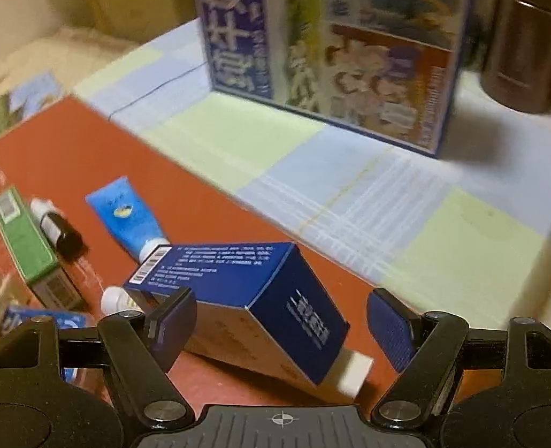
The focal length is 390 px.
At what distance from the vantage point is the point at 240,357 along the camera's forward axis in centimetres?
20.1

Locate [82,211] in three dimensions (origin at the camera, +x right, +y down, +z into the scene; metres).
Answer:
(-0.183, -0.010, 0.351)

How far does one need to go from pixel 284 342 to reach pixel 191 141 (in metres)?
0.290

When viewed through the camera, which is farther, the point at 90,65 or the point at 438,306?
the point at 90,65

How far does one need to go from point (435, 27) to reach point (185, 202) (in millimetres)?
260

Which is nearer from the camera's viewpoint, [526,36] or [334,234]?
[334,234]

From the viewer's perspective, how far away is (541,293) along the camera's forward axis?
26.1cm

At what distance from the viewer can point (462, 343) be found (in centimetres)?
8.0

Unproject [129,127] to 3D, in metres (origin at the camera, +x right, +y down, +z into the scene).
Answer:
(-0.168, -0.109, 0.431)

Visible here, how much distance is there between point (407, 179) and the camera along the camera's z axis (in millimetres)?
352

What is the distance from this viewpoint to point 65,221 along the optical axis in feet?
1.037

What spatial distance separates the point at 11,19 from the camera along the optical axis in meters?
1.264

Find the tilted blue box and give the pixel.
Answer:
(251, 301)

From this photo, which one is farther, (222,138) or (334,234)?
(222,138)

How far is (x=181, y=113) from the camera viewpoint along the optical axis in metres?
0.441

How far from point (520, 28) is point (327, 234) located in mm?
330

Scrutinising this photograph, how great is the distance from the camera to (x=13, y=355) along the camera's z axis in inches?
2.75

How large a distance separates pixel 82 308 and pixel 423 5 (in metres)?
0.355
